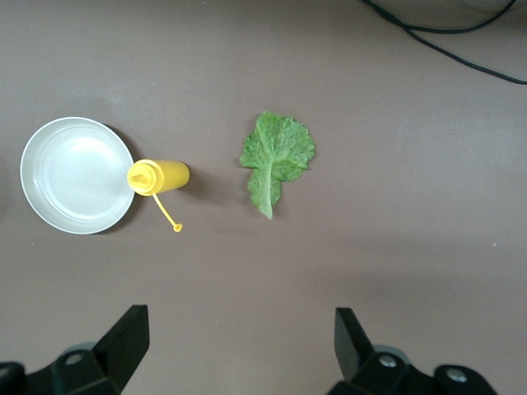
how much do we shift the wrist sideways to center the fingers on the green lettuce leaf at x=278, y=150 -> For the green lettuce leaf at x=278, y=150: 36 mm right.
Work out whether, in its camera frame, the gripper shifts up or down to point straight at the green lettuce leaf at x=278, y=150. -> Shift up.
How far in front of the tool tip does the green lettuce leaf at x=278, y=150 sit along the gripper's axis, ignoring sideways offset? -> 378 mm forward.
